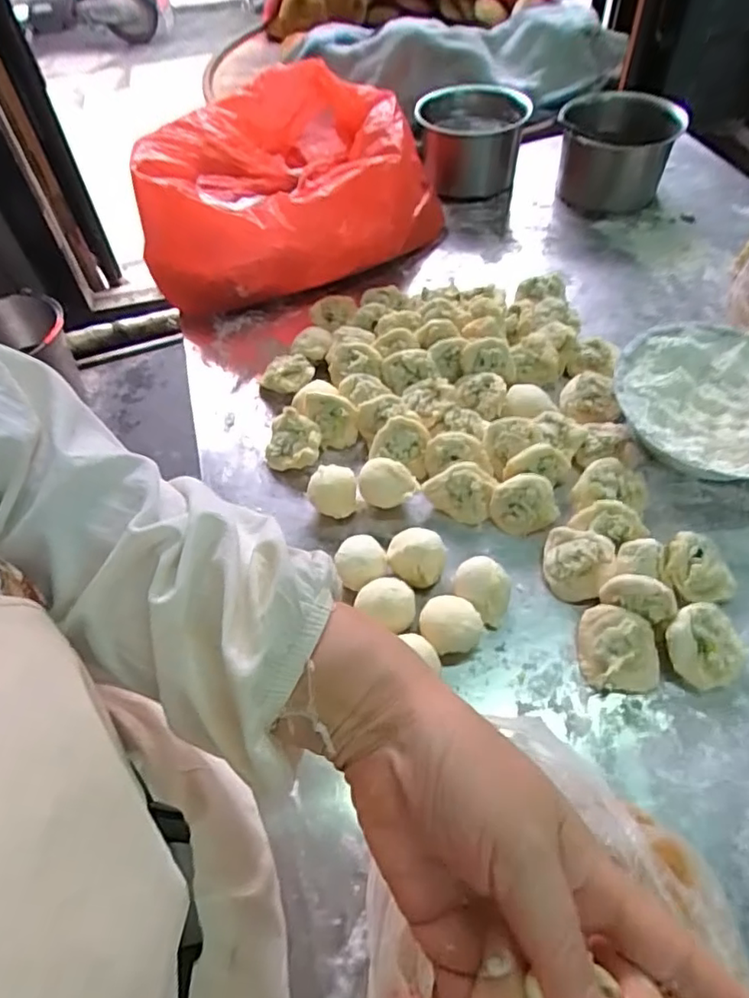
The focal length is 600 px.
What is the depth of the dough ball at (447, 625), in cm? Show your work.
Edge pixels: (418, 625), (484, 625)
Real span: about 4.9 cm
Span in the image = 484 - 418 = 66 px
Distance = focal length * real span / span in the image = 600 * 4.9 / 66 = 44.5 cm
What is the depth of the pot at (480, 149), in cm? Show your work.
Edge pixels: (413, 111), (532, 111)
Real span: about 16.6 cm
Span in the image = 532 - 413 = 119 px
Distance = focal length * real span / span in the image = 600 * 16.6 / 119 = 83.7 cm
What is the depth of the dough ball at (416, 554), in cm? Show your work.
Edge pixels: (416, 527), (416, 589)
Real span: about 5.0 cm
Span in the image = 589 - 527 = 62 px
Distance = focal length * real span / span in the image = 600 * 5.0 / 62 = 48.4 cm
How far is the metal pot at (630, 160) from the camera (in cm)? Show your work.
Edge pixels: (559, 122), (689, 122)
Real span: about 17.2 cm
Span in the image = 689 - 559 = 130 px
Distance = focal length * real span / span in the image = 600 * 17.2 / 130 = 79.4 cm
